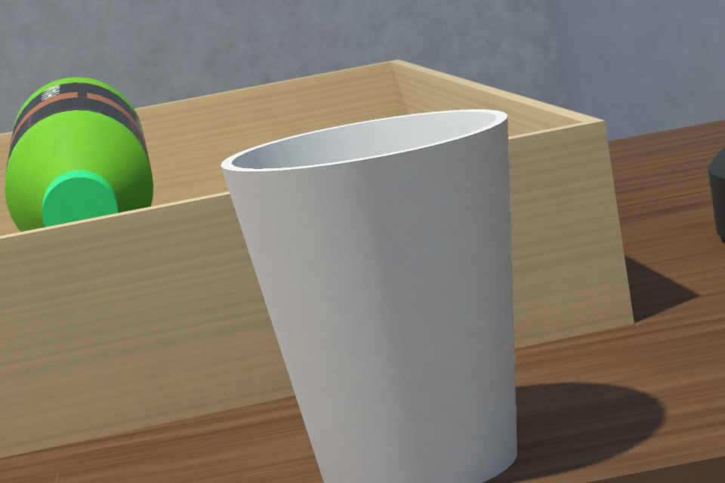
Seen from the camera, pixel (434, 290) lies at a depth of four hundred forty-five millimetres.
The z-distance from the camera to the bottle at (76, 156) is six hundred eighty-six millimetres.
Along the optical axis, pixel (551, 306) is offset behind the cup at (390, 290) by one hundred fifty-four millimetres.
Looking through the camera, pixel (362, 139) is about five hundred nine millimetres away.
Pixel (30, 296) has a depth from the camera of five hundred sixty-seven millimetres.
